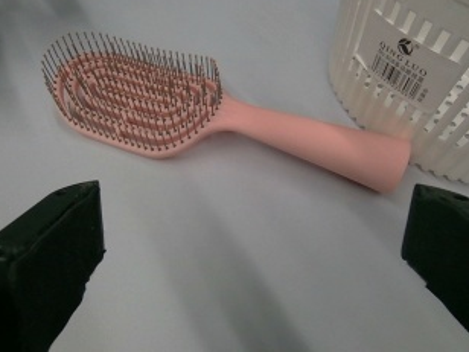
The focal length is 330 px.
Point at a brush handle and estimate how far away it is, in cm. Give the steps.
Position in the image: (366, 156)
Edge pixels: (224, 123), (404, 169)
Span in pixels = √((404 - 224)² + (169 - 123)²) = 186 px
Actual span ≈ 9.7 cm
Depth = focal length × actual span / span in pixels = 330 × 9.7 / 186 = 17.2 cm
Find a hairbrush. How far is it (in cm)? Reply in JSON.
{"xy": [142, 98], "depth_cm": 21.6}
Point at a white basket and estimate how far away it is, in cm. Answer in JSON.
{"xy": [436, 58], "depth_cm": 13.8}
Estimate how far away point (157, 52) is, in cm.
25.5
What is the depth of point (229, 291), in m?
0.162
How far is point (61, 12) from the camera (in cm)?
29.4
